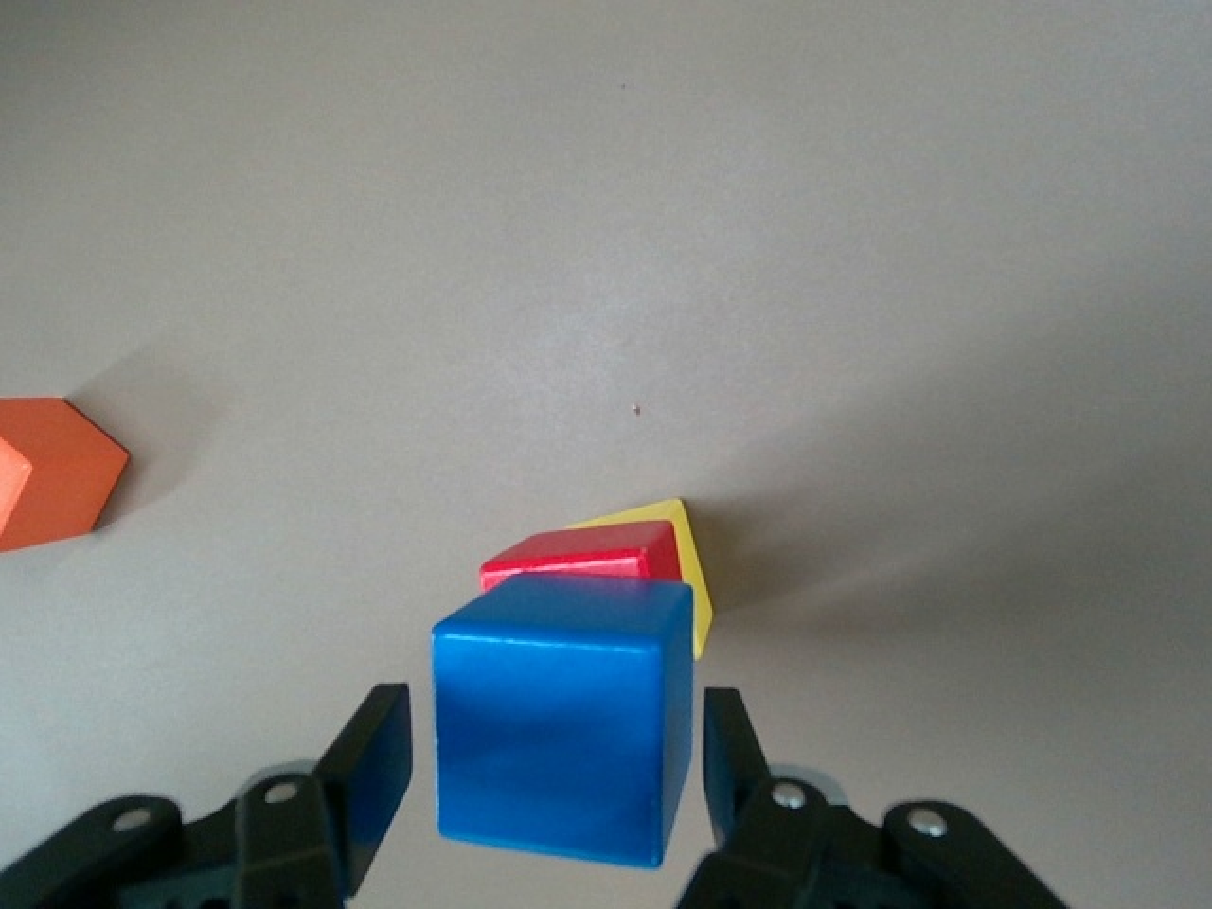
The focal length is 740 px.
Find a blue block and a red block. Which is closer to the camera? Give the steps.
Blue block: pixel (561, 671), depth ≈ 14.5 cm
Red block: pixel (620, 550), depth ≈ 19.5 cm
Comparison: 14.5 < 19.5
Closer to the camera: blue block
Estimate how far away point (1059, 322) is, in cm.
25.3
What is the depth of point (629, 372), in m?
0.29
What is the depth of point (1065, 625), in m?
0.26
